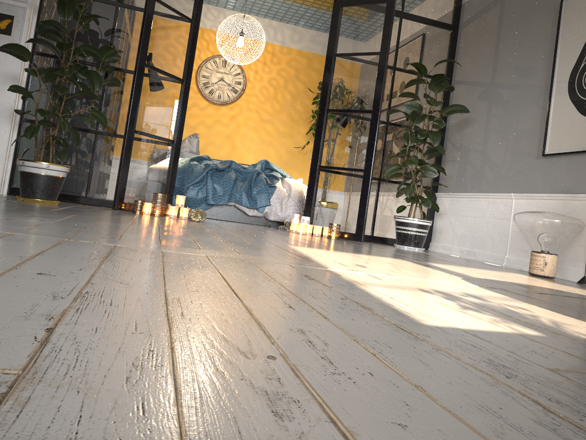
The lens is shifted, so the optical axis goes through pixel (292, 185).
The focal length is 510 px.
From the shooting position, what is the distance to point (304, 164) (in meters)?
7.68

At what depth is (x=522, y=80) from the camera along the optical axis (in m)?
4.26

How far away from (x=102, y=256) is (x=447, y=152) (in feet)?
14.3

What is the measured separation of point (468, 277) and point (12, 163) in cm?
369

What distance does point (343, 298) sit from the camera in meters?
1.31

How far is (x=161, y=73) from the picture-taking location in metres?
4.31

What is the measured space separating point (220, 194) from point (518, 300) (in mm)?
3591

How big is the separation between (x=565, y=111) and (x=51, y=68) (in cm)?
386

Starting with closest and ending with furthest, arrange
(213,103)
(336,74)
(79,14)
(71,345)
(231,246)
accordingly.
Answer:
1. (71,345)
2. (231,246)
3. (79,14)
4. (336,74)
5. (213,103)

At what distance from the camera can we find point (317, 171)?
4906 mm

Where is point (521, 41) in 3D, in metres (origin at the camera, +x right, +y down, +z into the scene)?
(1.97, -1.24, 4.35)

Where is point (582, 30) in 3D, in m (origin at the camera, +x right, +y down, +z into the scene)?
(2.11, -1.12, 3.69)

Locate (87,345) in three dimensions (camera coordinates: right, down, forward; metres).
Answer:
(-0.26, 0.20, 0.64)

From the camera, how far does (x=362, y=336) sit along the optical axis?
913mm

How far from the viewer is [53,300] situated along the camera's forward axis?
0.85 m

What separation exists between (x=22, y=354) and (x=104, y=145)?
411cm

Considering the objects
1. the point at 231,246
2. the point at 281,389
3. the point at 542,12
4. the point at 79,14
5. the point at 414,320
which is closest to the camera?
the point at 281,389

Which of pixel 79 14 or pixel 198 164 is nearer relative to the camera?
pixel 79 14

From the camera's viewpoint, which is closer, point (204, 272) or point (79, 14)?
point (204, 272)

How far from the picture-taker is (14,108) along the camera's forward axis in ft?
13.6

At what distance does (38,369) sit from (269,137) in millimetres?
7067

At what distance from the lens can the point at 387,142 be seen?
5147 mm

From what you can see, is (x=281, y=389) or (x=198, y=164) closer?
(x=281, y=389)
